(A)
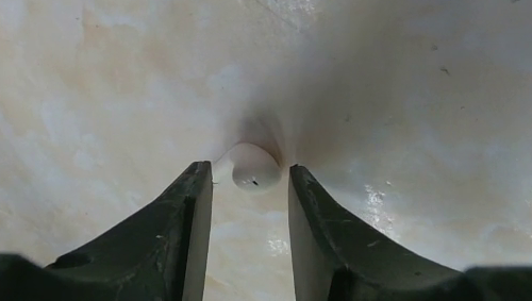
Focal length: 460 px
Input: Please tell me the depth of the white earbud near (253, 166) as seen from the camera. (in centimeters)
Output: 15.2 cm
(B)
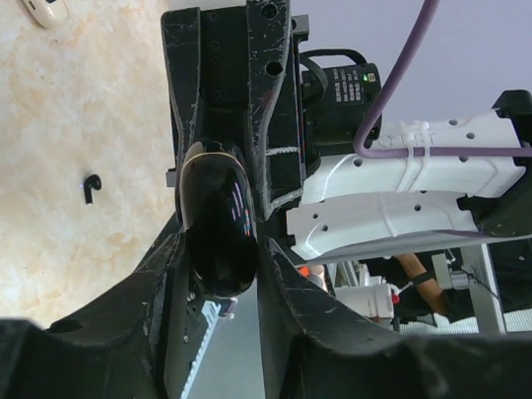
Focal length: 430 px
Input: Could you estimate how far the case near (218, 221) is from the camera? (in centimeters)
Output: 13.0 cm
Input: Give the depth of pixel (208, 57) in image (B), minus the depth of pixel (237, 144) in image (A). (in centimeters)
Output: 6.2 cm
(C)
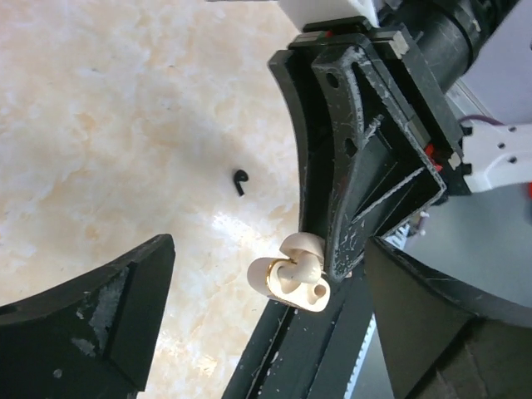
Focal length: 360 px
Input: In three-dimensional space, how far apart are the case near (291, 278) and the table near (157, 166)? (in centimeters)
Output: 24.5 cm
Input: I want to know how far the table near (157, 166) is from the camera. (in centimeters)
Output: 39.1 cm
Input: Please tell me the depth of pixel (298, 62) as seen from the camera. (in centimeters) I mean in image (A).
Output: 13.1 cm
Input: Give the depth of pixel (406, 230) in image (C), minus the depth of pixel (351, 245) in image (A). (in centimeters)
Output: 47.2 cm
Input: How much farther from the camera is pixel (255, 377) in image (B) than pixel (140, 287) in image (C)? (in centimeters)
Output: 57.9 cm
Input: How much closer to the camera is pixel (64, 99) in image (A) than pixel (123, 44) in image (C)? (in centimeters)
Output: 20.2 cm
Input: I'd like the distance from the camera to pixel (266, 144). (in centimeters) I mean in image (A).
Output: 15.5 cm
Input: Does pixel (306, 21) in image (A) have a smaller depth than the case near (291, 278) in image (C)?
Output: yes
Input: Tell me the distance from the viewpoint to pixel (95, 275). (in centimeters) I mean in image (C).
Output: 9.9 cm
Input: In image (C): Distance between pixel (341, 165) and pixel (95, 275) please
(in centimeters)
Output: 12.2 cm
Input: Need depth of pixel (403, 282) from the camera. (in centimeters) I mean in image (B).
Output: 156.0 cm
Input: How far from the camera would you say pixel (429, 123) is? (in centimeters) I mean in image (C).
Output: 17.7 cm
